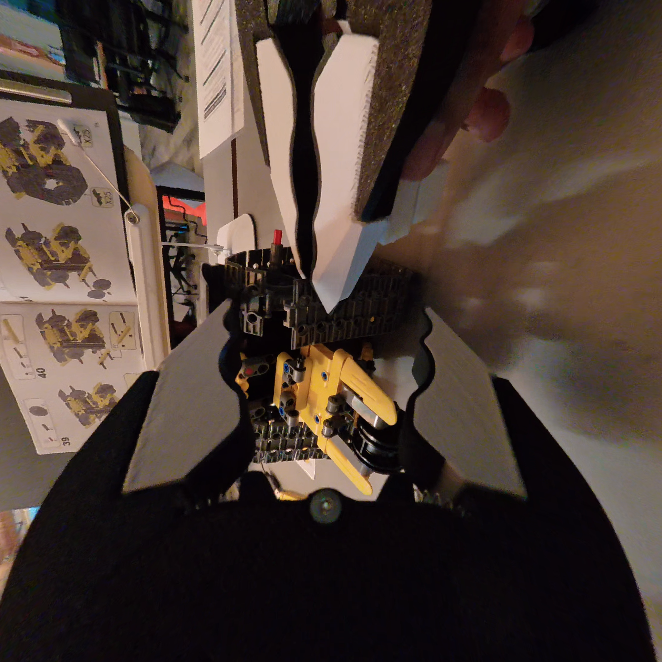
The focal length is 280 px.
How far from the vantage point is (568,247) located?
0.126 meters

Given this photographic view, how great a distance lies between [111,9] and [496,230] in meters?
4.272

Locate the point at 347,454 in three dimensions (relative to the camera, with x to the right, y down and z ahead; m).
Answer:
(0.009, 0.071, 0.158)

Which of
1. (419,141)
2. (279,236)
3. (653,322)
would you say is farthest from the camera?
(279,236)

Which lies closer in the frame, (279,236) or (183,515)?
(183,515)

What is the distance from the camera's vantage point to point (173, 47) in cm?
318.5

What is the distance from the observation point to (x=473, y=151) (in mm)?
153

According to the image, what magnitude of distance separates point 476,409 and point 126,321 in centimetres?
35.1

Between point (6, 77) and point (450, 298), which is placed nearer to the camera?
point (450, 298)

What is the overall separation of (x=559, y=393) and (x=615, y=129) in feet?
0.371

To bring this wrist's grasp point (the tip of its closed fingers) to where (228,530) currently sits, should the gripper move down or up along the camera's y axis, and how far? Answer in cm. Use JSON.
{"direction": "down", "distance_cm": 4.9}

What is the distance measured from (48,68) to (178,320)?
4.676m

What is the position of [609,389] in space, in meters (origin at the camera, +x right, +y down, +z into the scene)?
(0.121, 0.025, 0.121)

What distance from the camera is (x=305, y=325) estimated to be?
0.145 m

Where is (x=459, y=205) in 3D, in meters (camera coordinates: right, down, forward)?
(0.075, -0.073, 0.162)

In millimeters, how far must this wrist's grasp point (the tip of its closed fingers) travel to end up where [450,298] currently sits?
78

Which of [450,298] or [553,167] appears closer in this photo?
[553,167]

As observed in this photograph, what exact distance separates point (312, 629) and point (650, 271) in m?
0.158

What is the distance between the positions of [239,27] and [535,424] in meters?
0.163

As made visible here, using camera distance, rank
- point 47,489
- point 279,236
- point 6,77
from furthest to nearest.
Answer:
point 47,489 > point 6,77 > point 279,236

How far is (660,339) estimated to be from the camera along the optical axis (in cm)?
10.8

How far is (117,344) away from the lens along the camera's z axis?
307mm

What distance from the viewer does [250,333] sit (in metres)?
0.160

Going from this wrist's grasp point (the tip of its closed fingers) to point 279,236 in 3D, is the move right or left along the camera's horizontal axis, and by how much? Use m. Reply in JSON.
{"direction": "left", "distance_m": 0.029}

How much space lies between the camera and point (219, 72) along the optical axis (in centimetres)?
41.7

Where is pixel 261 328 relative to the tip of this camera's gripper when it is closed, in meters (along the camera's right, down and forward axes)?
(-0.039, 0.013, 0.002)

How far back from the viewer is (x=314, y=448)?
0.680ft
